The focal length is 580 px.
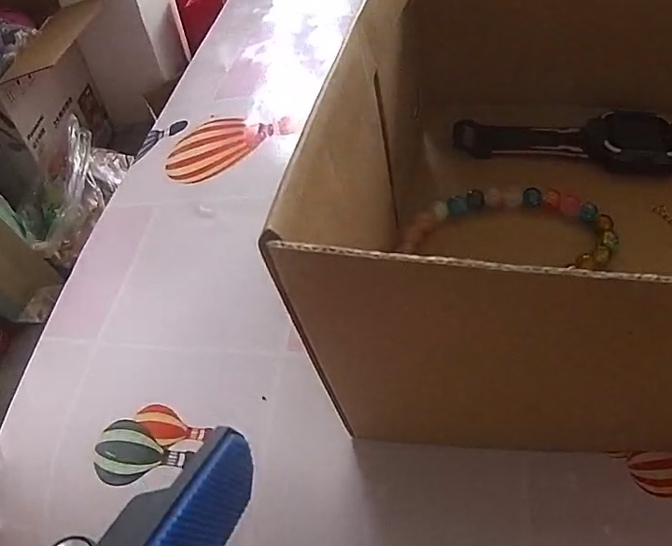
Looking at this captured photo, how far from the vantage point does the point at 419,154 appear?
30.1 cm

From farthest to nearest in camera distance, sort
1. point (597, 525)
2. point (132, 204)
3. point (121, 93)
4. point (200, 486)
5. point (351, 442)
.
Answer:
point (121, 93) > point (132, 204) > point (351, 442) > point (597, 525) > point (200, 486)

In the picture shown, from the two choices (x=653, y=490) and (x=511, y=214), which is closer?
(x=653, y=490)

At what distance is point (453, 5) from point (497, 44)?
3.3 cm

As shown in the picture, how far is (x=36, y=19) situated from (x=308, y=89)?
983 millimetres

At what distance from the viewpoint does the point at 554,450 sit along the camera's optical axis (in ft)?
0.623

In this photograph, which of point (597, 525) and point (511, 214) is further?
point (511, 214)

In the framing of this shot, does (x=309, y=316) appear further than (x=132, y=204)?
No

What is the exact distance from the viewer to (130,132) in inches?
48.11

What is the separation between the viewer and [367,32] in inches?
7.59

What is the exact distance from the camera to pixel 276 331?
0.827ft

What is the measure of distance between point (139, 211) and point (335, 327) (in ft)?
0.712

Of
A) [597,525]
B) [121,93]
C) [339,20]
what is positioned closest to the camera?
[597,525]

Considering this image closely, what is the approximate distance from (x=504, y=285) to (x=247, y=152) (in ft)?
0.808

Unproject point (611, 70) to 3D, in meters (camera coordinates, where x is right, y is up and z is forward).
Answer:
(0.147, 0.115, 0.277)

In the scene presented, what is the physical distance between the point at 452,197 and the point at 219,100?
191 millimetres

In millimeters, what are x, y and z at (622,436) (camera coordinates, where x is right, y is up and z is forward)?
(95, -57, 173)

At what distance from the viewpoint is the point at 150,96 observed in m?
1.151

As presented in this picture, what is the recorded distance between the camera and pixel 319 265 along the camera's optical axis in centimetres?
12.8

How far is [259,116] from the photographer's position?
358 mm

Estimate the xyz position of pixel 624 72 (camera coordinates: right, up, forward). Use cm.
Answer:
(15.5, 11.4, 27.6)

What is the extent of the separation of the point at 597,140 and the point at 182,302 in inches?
8.80

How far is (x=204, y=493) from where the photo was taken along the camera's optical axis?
0.097 meters
